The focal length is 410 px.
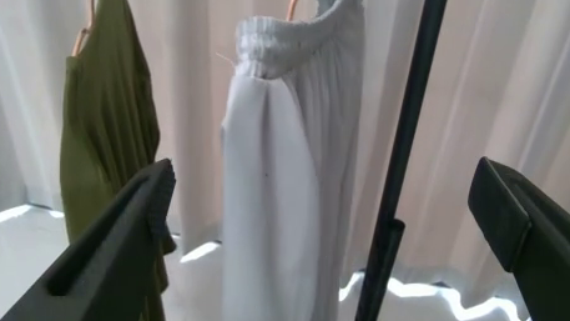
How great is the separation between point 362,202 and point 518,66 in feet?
1.90

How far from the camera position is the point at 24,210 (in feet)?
5.22

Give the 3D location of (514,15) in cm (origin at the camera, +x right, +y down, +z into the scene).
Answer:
(54.9, -34.6, 96.6)

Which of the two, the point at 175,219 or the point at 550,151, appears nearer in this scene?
the point at 550,151

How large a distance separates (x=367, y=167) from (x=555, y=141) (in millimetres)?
522

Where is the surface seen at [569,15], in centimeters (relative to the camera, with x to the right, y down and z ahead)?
(65.5, -33.3, 92.5)

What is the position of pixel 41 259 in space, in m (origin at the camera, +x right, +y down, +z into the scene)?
(-0.844, 0.342, 1.392)

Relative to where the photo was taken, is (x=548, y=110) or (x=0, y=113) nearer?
(x=548, y=110)

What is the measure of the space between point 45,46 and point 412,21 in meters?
1.09

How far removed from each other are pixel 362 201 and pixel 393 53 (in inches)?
18.33

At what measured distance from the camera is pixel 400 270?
143.9 cm

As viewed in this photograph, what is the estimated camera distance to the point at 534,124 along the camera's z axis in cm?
109.6

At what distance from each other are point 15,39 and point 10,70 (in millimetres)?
132

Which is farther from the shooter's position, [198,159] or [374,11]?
[198,159]

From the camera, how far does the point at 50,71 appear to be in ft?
4.29

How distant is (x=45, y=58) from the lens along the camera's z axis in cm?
129.0

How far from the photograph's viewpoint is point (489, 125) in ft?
3.69

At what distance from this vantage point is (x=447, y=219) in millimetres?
1292

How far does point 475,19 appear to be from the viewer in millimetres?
1005

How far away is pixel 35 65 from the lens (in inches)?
52.91

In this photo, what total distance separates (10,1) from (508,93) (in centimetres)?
147.6
